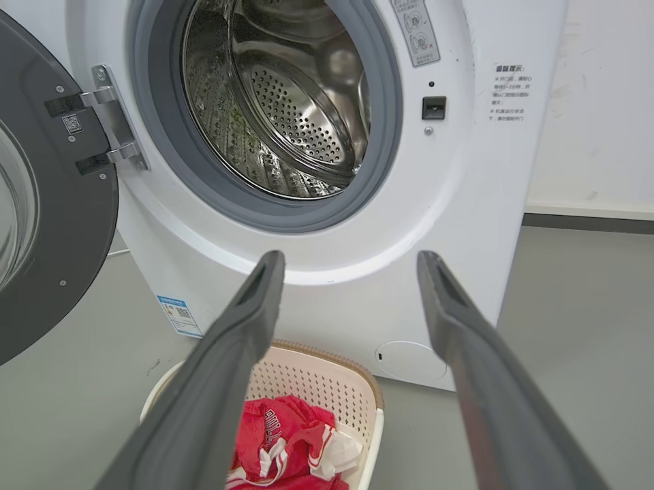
How far away does pixel column 503, row 51 sit from the point where this was shot in cm? No need to be exact.
Answer: around 27 centimeters
does pixel column 467, row 206 sit further than 20 centimeters away from the lens
(yes/no)
Answer: yes
Which one's further back, the white wall at pixel column 647, row 102 or pixel column 490, row 184?
Answer: the white wall at pixel column 647, row 102
Give me the direct distance from pixel column 490, row 184 to the white wall at pixel column 647, row 102. (in cm) No need to be exact.
Answer: around 72 centimeters
Depth reading at pixel column 180, row 92 in cm? No need to be exact.
Answer: around 48 centimeters
Work out how far pixel column 396, row 66 is from the camera's viewpoint. (in cm) No need to be exact.
Answer: around 32 centimeters
Is the distance from the camera to pixel column 614, row 224 greater than the distance to pixel column 90, row 39? (yes/no)
Answer: yes
